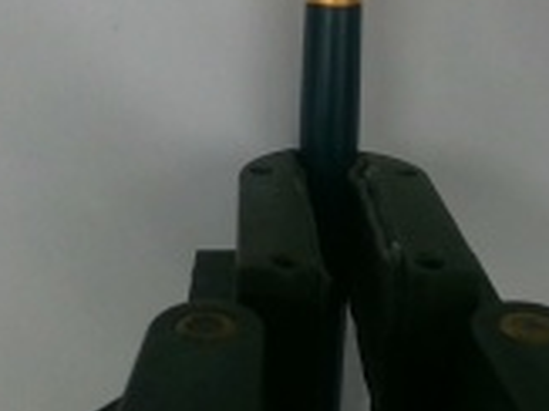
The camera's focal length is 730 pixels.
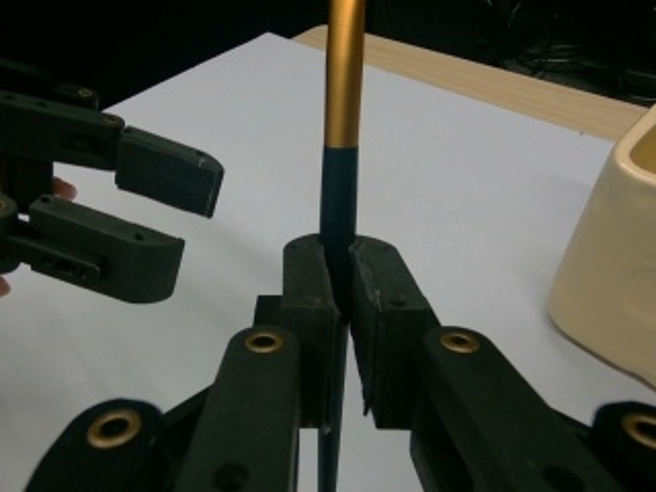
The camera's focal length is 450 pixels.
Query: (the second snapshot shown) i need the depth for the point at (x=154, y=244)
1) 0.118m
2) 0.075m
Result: 1
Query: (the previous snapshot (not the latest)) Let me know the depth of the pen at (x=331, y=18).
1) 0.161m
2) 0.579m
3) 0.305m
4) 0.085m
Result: 4
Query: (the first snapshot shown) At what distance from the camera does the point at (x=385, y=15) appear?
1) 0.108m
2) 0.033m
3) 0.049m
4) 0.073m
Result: 1
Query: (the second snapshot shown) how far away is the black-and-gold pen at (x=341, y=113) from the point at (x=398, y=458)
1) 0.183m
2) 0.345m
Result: 1
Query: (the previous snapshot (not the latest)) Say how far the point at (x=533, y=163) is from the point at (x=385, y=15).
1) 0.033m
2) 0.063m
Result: 1
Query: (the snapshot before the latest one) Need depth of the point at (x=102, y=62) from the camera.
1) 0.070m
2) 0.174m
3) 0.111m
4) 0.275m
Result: 3
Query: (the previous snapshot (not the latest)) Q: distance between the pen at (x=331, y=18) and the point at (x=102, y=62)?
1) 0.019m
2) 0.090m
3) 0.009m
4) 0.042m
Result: 4
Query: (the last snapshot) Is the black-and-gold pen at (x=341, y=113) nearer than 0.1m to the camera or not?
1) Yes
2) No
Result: 1
